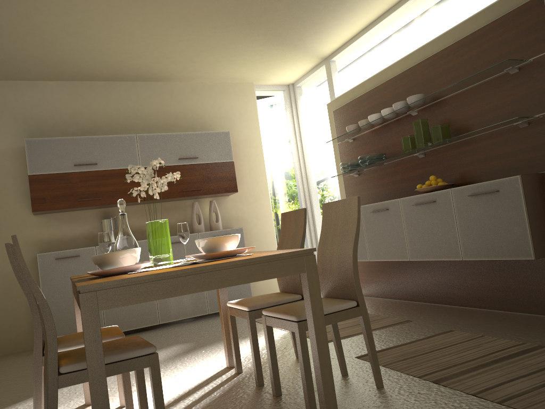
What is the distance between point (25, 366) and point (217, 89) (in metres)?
3.94

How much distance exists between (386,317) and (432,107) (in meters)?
1.93

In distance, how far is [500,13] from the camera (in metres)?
3.60

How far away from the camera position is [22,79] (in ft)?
17.4

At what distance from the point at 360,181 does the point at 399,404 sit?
341 centimetres

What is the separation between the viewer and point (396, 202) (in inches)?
170

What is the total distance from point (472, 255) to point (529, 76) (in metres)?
1.36

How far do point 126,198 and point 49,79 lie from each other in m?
1.65

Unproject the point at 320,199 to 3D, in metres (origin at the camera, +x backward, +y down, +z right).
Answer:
(-6.54, -0.07, 0.67)

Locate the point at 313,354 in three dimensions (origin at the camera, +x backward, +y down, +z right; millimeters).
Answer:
(-2113, 673, 182)

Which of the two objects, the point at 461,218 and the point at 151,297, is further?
the point at 461,218

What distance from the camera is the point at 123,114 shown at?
5785mm

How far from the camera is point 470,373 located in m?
2.49

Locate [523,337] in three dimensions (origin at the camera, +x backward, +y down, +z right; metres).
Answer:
(-3.02, 0.85, 1.61)

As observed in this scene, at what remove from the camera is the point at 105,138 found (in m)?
5.33

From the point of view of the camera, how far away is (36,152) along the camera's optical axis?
5.03 metres

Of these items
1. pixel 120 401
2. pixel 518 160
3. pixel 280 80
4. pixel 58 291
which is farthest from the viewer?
pixel 280 80

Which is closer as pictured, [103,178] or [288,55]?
[103,178]

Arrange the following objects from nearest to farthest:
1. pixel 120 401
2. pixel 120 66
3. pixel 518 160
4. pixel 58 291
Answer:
pixel 120 401, pixel 518 160, pixel 58 291, pixel 120 66

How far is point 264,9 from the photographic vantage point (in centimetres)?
448

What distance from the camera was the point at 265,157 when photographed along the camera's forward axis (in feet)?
21.8

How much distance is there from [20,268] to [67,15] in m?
2.61

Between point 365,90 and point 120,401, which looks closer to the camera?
point 120,401
